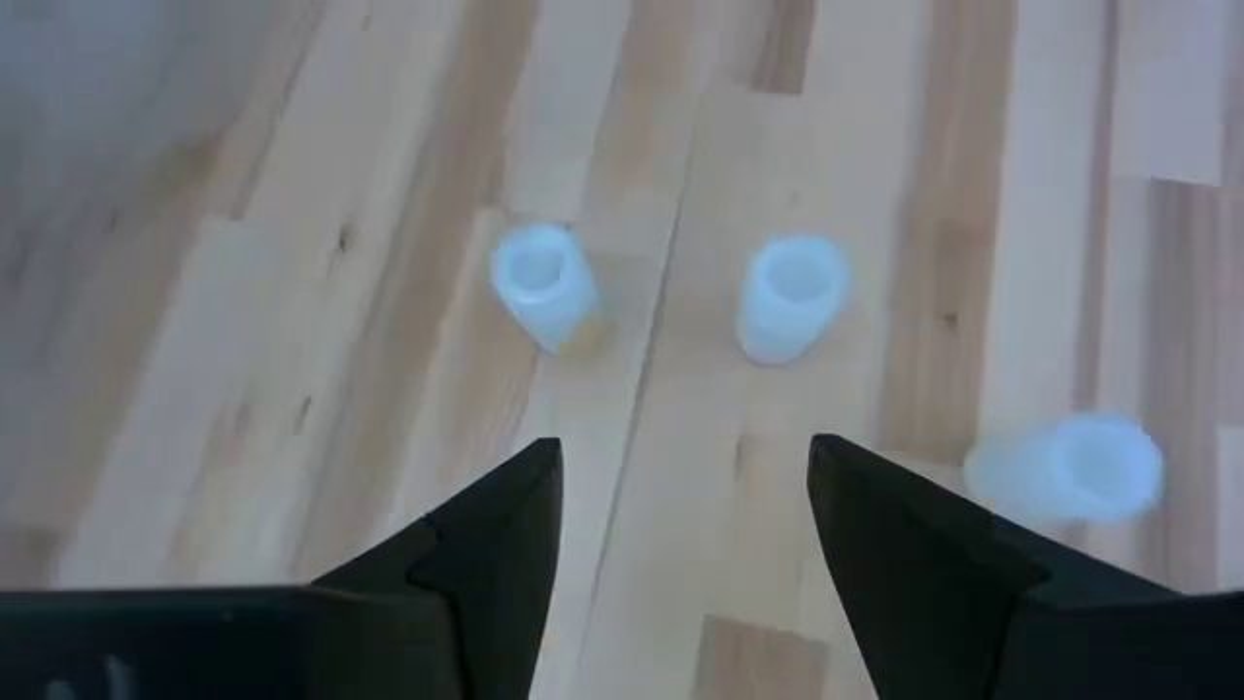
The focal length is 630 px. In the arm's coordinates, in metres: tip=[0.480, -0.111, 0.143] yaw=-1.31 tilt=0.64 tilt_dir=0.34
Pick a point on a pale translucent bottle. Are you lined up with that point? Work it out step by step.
Pale translucent bottle: pixel (797, 282)
Where the gripper would land, going straight down: (677, 510)
Offset right in the image ~ 0.040 m
Offset up in the image ~ 0.068 m
Image right, in the arm's axes = (cos(yaw), sin(yaw)) = (cos(-1.31), sin(-1.31)) = (0.258, -0.966)
Image up, in the arm's axes = (-sin(yaw), cos(yaw)) = (0.966, 0.258)
Move = offset right * image right + offset up * image up = 0.040 * (0.258, -0.966) + 0.068 * (0.966, 0.258) = (0.076, -0.021) m
Target = tip + move = (0.480, -0.111) + (0.076, -0.021) = (0.556, -0.132) m
Distance to move = sqrt(0.076**2 + (-0.021)**2) = 0.079 m
Lined up (within 0.02 m)? 0.079 >= 0.02, so no
